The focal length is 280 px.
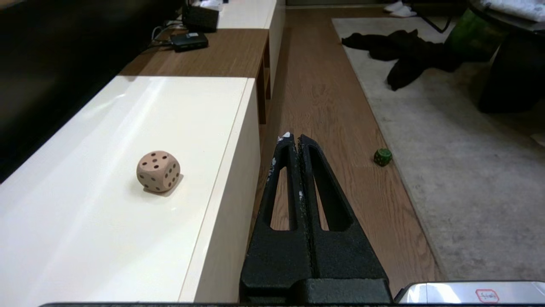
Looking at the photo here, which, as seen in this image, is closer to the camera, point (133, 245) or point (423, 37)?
point (133, 245)

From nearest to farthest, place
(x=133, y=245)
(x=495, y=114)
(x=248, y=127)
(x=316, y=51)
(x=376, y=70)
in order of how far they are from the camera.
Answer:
(x=133, y=245)
(x=248, y=127)
(x=495, y=114)
(x=376, y=70)
(x=316, y=51)

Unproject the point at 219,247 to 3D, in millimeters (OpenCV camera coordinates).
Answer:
(-70, 132, 411)

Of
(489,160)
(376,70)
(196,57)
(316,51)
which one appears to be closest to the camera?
(196,57)

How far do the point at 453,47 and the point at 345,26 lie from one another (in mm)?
801

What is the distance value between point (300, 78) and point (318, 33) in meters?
0.709

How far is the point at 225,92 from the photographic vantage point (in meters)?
0.625

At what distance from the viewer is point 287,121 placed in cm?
124.1

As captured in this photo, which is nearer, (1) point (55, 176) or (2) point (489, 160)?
(1) point (55, 176)

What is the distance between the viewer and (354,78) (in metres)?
1.503

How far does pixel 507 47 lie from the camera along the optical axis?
1.033 meters

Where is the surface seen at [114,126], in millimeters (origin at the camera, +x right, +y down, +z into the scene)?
(-300, -63, 549)

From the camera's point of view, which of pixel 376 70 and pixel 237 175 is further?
pixel 376 70

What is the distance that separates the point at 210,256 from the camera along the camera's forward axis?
371mm

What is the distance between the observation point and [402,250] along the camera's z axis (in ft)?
2.540

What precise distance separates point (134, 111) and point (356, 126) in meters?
0.901

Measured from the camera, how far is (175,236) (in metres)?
0.367

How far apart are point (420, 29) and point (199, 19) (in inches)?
71.78

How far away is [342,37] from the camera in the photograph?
1947 millimetres

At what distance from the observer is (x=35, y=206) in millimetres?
412

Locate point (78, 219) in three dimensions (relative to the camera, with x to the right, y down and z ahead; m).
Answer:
(-0.264, 0.086, 0.392)

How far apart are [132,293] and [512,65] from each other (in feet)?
4.702

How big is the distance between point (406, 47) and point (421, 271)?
1.324 metres
